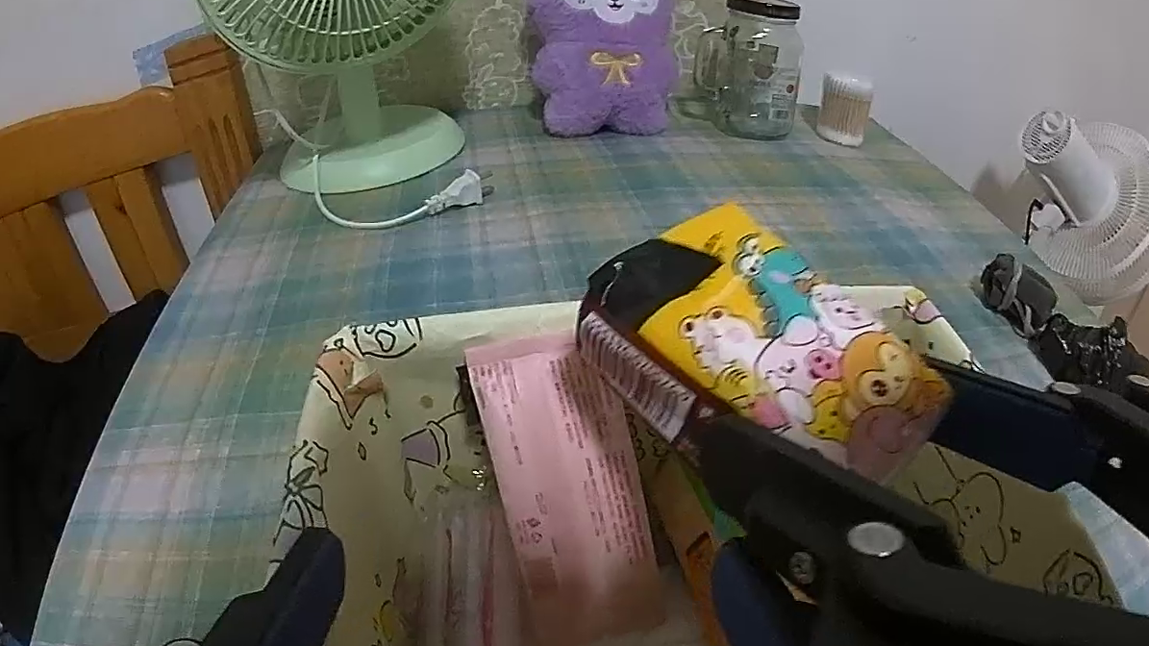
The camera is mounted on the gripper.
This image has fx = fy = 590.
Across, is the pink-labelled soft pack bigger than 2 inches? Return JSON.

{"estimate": false}

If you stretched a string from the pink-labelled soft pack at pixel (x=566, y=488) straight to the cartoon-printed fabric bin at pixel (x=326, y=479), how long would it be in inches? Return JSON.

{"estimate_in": 2.5}

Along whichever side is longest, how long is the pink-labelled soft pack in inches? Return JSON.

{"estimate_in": 3.5}

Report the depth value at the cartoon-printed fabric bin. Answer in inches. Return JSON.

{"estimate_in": 5.3}

